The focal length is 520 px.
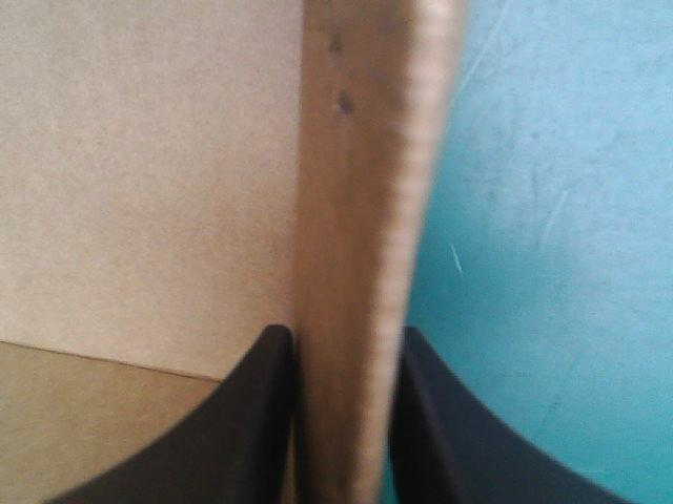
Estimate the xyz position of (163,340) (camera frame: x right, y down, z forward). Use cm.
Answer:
(-5.8, 3.8, 17.5)

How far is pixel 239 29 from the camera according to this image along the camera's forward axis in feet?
0.51

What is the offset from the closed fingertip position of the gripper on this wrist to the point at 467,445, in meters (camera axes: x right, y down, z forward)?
(0.017, -0.001, -0.048)

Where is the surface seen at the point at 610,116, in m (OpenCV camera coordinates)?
(0.077, -0.031, 0.146)

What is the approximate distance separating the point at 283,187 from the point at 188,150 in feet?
0.10

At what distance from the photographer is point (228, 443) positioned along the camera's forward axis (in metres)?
0.07

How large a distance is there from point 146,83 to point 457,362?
13.0 cm

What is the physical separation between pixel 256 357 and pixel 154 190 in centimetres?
8.7

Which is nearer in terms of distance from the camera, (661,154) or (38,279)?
(661,154)

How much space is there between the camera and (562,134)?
0.15m

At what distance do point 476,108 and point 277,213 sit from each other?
67 millimetres

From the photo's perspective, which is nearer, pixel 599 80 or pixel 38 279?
pixel 599 80

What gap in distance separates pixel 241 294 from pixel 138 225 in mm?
40

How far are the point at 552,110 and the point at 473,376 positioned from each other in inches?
3.30

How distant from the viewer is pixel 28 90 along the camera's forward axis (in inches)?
6.56

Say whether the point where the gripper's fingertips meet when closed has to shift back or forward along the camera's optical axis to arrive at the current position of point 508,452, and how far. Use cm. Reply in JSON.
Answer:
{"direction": "back", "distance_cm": 5.0}

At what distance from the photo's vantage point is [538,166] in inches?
5.96

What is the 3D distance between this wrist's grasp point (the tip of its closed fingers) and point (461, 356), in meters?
0.06

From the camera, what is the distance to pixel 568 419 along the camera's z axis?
162 millimetres

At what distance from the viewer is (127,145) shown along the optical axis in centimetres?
16.5

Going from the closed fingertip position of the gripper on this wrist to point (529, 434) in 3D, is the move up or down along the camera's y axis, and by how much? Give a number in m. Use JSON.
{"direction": "down", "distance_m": 0.033}

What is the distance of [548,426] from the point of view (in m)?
0.16

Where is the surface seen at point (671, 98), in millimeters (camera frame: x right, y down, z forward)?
(92, -35, 143)

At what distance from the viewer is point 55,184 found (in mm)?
171
